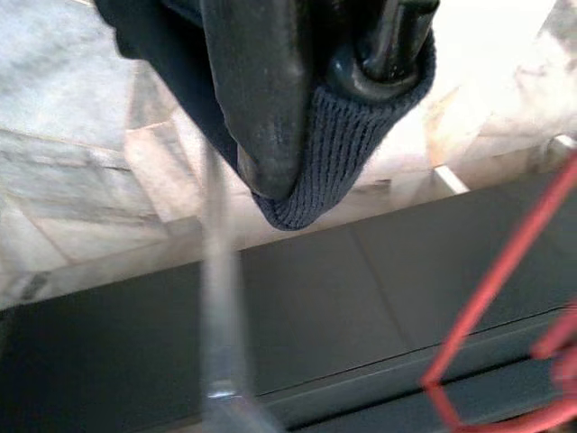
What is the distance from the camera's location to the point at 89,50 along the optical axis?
25.10 inches

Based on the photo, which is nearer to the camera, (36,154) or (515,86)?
(36,154)

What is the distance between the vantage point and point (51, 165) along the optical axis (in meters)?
0.761

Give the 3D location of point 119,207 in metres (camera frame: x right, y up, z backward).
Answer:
(-0.404, 0.029, -0.864)

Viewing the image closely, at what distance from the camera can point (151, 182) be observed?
0.843 m

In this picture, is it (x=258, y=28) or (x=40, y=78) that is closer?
(x=258, y=28)

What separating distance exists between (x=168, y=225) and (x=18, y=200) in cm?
32.4

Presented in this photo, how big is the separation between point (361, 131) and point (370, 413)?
0.676 metres

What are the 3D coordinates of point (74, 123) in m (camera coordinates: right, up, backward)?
(-0.424, 0.190, -0.713)

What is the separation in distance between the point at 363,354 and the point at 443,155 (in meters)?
0.662

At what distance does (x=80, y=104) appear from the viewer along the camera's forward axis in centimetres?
69.3

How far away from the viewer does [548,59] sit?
34.38 inches

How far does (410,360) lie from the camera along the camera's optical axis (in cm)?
55.3

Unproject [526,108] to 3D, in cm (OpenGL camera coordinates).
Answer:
(63.3, 29.3, -95.4)

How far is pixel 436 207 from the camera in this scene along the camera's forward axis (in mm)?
796

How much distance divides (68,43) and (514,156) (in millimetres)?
1147

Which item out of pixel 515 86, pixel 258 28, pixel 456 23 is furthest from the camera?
pixel 515 86

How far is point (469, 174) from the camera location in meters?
1.075

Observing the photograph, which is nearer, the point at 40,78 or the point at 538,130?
the point at 40,78

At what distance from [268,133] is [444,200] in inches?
32.44

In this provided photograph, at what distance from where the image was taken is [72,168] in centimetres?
77.5

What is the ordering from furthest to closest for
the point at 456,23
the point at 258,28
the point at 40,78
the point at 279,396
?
the point at 456,23, the point at 40,78, the point at 279,396, the point at 258,28

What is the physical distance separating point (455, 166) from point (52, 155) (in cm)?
101.6
